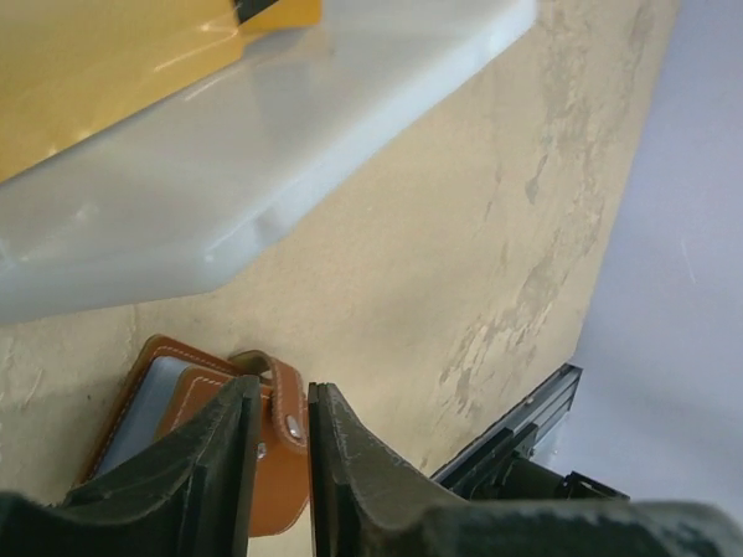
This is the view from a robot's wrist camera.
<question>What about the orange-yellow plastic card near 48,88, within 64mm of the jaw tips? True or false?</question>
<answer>false</answer>
